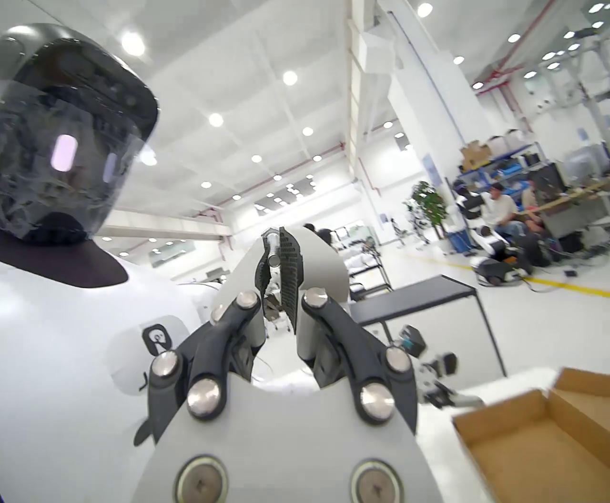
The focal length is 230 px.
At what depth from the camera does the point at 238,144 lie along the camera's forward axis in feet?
15.826

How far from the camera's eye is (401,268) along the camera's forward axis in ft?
14.997

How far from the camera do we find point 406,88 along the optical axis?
372.7 centimetres

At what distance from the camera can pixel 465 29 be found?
12.301 ft

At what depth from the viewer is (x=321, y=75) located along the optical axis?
162.45 inches

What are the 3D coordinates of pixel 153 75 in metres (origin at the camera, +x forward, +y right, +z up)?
(2.998, -1.922, 2.301)

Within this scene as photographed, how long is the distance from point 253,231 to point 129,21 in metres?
4.829

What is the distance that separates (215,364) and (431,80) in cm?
517.1

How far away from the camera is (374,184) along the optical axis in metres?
5.947

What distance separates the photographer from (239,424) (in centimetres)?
5.3

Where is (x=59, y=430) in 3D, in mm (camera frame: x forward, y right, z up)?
(145, -165, -131)

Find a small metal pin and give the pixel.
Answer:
[272,252]

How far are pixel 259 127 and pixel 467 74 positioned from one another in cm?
496.3

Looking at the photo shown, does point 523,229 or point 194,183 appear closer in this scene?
point 523,229

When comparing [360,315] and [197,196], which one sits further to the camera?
[197,196]

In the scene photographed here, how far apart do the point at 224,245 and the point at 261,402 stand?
703.1 centimetres

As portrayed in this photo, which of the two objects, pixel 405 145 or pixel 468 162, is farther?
pixel 405 145

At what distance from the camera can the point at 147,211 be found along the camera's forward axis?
5.509 m
